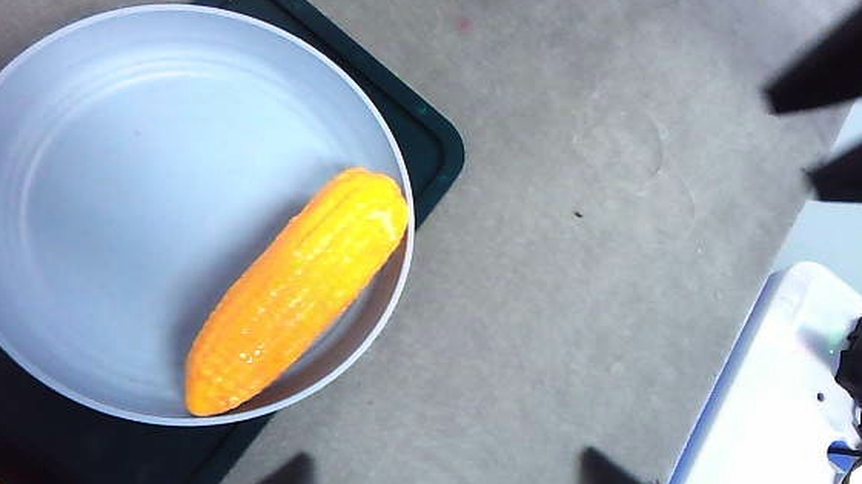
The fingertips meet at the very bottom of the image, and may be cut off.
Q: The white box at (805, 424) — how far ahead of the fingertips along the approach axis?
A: Approximately 10.8 inches.
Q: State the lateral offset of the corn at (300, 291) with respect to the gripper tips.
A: For the corn at (300, 291): 2.6 inches to the left.
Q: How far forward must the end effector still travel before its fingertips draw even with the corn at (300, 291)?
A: The corn at (300, 291) is 7.1 inches ahead.
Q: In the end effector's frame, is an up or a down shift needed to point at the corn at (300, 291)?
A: In the tool frame, the vertical direction toward the corn at (300, 291) is down.
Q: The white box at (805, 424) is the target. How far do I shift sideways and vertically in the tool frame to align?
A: The in-plane displacement from the gripper axis to the white box at (805, 424) amounts to 8.7 inches to the right and 6.0 inches down.
